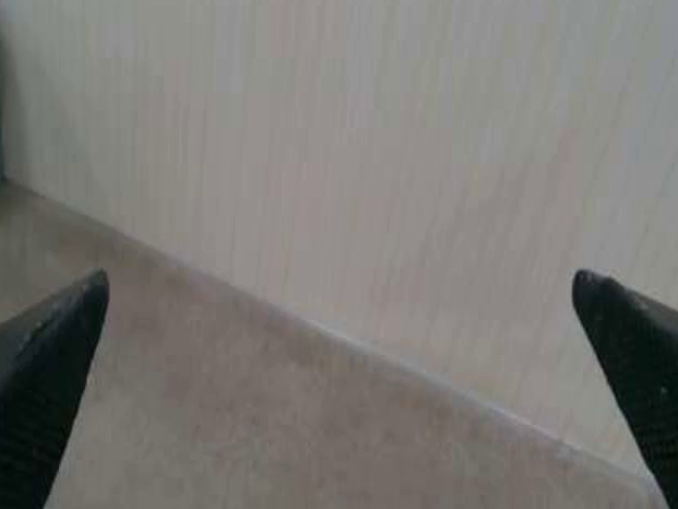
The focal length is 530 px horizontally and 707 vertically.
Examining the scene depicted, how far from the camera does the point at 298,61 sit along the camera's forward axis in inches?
27.61

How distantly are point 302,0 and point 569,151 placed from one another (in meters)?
0.352

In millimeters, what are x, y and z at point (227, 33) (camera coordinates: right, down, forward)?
(-153, -226, 716)

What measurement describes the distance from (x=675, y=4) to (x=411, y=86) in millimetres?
278

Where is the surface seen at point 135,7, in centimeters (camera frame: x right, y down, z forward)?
(-29.7, -27.1, 75.5)

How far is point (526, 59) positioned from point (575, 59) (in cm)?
5.1

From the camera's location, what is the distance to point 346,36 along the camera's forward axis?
67.9cm

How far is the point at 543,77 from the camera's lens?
0.624 meters

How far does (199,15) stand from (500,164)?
428 mm

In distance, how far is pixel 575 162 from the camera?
2.135 ft

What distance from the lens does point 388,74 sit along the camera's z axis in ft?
2.219

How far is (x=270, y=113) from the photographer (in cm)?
73.3

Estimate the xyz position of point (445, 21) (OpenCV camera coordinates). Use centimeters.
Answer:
(12.4, -20.4, 63.6)

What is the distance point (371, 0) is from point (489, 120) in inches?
7.09

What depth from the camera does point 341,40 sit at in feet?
2.240

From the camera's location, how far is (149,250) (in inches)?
35.89

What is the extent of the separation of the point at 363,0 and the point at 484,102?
0.572ft

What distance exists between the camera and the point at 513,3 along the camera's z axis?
61.0cm
